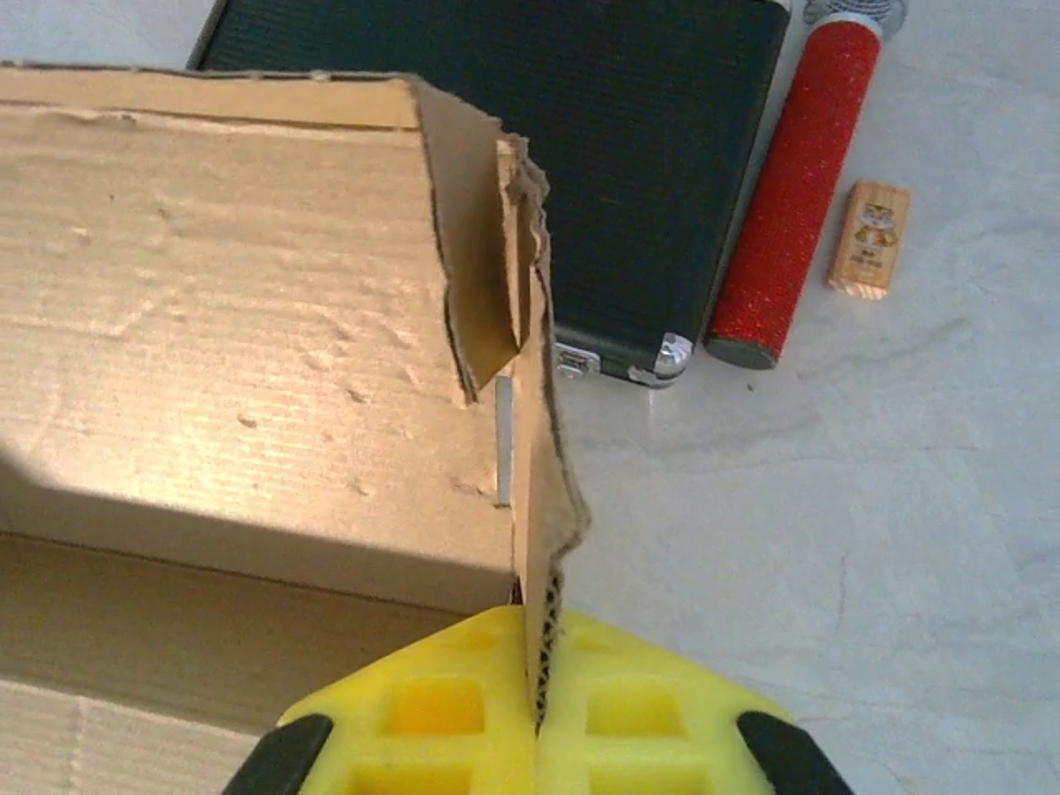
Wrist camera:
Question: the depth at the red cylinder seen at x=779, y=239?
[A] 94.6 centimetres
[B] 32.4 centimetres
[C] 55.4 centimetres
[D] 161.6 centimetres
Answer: [B]

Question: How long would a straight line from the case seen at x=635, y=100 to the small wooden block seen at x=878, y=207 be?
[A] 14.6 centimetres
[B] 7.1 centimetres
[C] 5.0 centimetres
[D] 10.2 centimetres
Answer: [A]

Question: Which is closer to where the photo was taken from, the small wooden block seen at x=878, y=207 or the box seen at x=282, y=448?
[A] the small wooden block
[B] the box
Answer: [B]

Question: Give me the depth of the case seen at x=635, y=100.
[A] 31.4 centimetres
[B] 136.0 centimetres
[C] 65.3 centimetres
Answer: [A]

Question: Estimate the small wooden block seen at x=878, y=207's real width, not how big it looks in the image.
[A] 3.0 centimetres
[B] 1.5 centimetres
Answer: [A]

